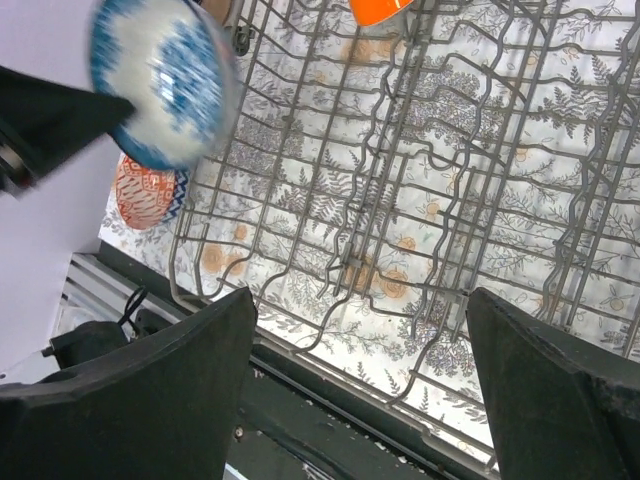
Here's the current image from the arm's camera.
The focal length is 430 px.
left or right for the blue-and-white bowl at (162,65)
left
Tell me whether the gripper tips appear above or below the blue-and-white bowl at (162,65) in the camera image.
below
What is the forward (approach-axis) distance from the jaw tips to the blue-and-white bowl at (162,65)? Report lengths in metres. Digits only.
0.211
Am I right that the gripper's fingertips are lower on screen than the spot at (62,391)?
no
